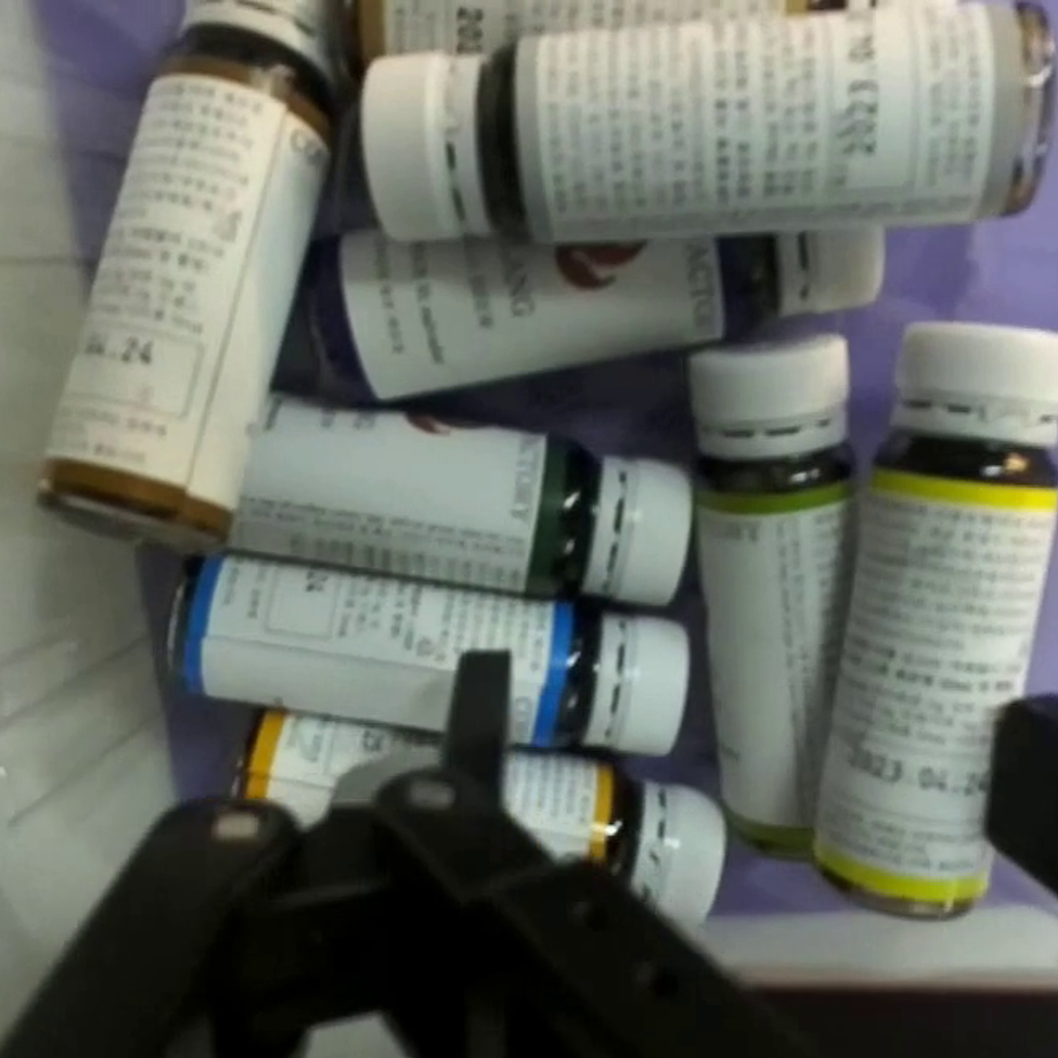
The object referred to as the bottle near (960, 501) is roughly 0.08 meters long.
